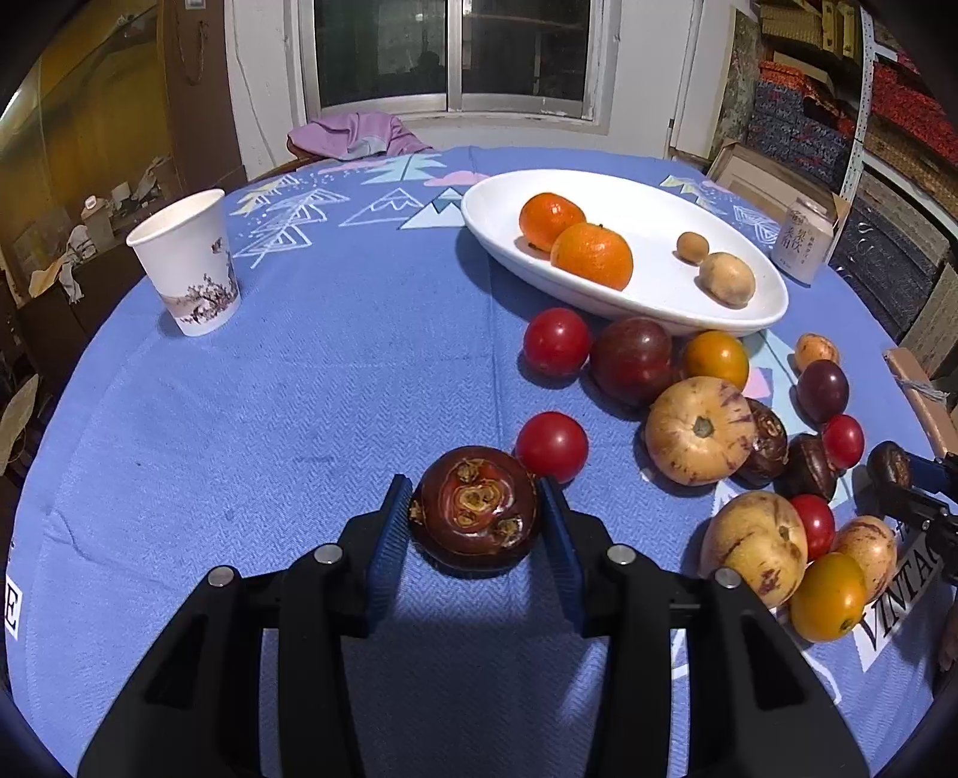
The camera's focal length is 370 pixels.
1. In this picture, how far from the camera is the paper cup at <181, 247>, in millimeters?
roughly 150 millimeters
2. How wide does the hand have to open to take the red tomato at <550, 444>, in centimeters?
roughly 2.6 centimeters
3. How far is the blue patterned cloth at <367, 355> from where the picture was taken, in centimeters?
roughly 18.2 centimeters
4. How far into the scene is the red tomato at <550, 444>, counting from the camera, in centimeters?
roughly 12.3 centimeters
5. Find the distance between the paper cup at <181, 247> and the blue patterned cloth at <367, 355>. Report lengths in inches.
roughly 5.4 inches
